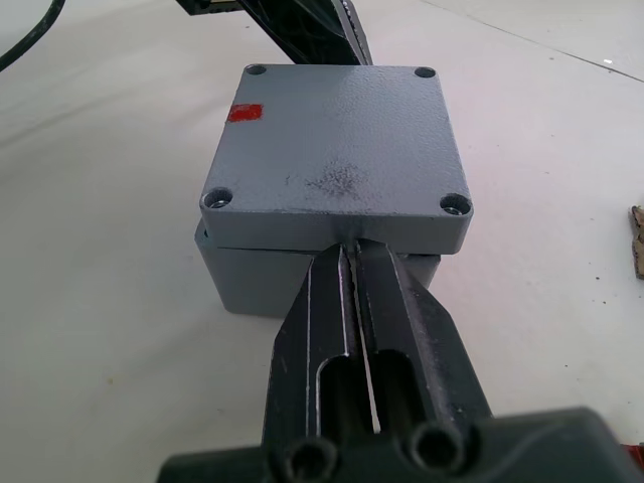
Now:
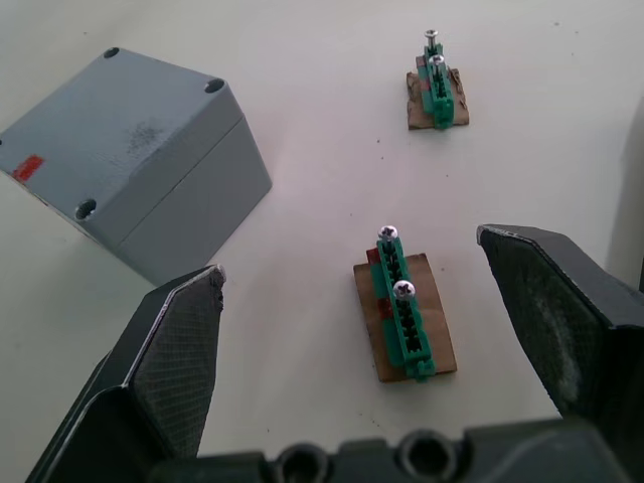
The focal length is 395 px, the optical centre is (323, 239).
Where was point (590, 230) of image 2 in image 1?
out of view
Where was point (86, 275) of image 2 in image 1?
[223, 346]
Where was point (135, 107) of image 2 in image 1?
[413, 192]
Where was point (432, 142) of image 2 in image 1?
out of view
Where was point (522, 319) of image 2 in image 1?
on the gripper
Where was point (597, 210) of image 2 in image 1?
out of view
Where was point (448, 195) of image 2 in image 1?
out of view
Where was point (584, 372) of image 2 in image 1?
on the gripper
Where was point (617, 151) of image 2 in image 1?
out of view
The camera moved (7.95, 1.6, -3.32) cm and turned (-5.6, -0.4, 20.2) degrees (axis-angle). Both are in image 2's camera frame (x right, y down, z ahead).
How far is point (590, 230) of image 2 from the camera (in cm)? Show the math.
In image 1: out of view, so can't triangulate
Estimated depth: about 13.8 cm
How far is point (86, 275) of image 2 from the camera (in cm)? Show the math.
In image 1: (223, 346)
Lens distortion: small
Corrected for the turn = (223, 346) rotated by (5.6, 0.4, -20.2) degrees = (264, 333)
Parallax in x = 264 - 86 = 178 px
Pixels from centre = 264 - 323 = -59 px
Depth = (focal length * move right - pixels from centre * move ahead) / parallax = (395 * 7.95 - (-59) * (-3.32)) / 178 = (3140.25 - 195.88) / 178 = 2944.37 / 178 = 16.5 cm
